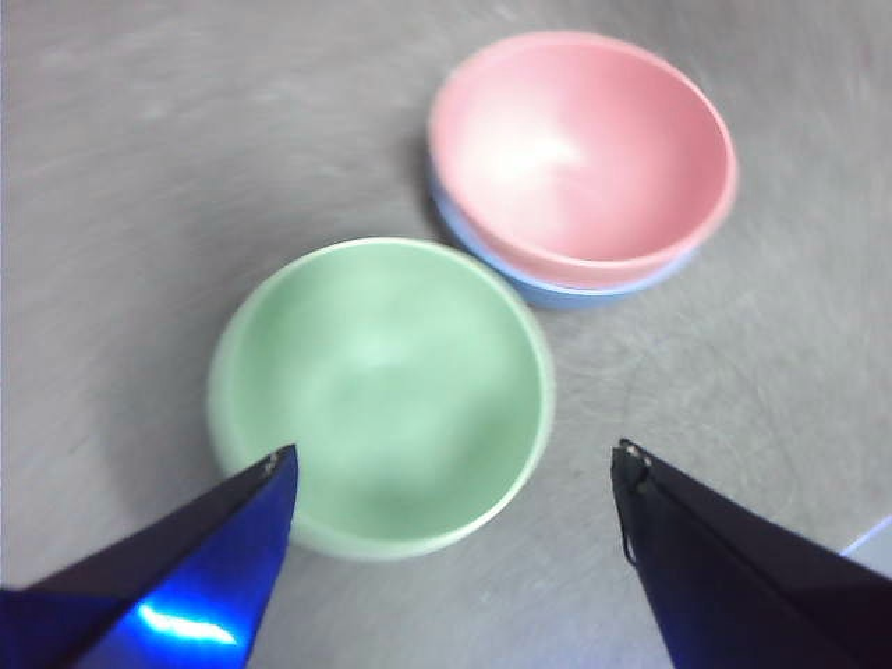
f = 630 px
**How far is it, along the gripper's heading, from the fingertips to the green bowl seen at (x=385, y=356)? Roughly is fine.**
9in

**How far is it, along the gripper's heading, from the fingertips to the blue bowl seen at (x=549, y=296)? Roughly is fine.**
9in

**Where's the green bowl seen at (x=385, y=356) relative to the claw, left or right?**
left

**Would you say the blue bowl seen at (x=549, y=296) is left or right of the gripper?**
right

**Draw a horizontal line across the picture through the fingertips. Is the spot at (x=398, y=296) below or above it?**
above

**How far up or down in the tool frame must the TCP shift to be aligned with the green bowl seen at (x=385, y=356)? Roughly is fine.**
down 3in

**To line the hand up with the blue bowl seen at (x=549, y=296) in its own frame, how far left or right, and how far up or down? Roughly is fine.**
right 2in, down 1in

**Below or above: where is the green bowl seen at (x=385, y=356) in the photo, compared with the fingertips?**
above

